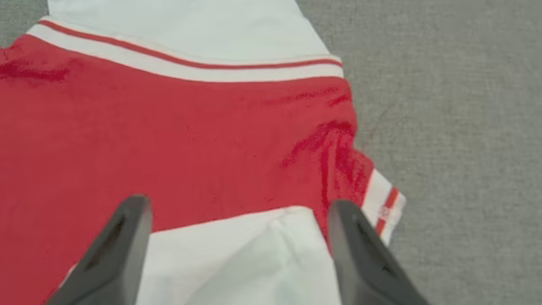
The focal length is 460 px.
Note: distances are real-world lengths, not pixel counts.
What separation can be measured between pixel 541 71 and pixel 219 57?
16.5 centimetres

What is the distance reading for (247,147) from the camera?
21.0cm

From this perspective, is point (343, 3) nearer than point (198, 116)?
No

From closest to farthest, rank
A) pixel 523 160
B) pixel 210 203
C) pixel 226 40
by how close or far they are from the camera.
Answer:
1. pixel 210 203
2. pixel 523 160
3. pixel 226 40

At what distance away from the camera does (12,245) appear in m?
0.186

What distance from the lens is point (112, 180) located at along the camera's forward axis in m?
0.201

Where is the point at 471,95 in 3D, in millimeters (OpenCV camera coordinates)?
(99, -28, 233)

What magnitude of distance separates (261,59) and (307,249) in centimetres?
10.5

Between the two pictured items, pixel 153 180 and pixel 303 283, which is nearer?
pixel 303 283

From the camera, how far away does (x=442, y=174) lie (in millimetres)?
210

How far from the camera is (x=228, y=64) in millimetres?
234

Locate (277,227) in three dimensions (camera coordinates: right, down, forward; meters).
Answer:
(0.003, 0.030, 0.185)

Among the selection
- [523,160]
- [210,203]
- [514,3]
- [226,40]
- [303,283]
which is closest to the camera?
[303,283]

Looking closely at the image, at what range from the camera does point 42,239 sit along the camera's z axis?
187 millimetres

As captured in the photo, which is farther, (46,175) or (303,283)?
(46,175)

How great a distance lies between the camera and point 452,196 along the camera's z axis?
20.5cm

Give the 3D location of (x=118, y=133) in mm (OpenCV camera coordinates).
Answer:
(-72, -9, 212)

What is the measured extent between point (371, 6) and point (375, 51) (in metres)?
0.033

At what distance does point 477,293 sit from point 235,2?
18.9 centimetres

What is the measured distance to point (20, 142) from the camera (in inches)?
8.25

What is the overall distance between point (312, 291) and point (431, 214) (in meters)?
0.067

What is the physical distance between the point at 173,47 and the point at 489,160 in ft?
0.537

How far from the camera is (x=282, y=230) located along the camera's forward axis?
18.4 centimetres
